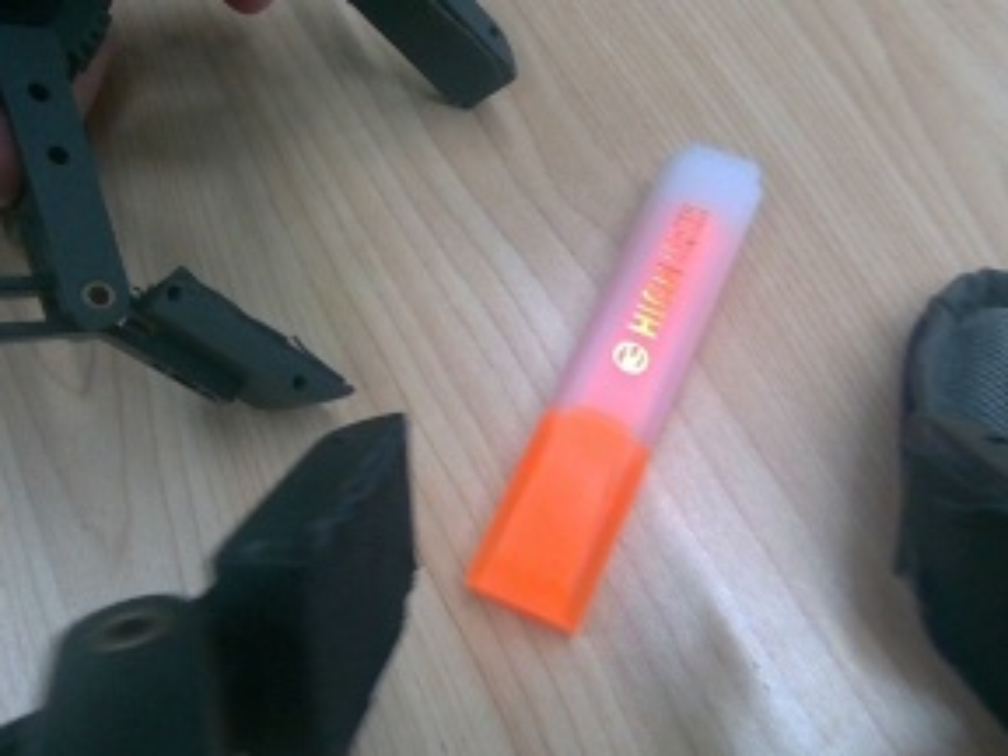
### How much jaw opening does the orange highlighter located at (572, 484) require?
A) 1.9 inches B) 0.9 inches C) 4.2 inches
B

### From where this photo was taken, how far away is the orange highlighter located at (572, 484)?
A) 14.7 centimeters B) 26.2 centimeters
A

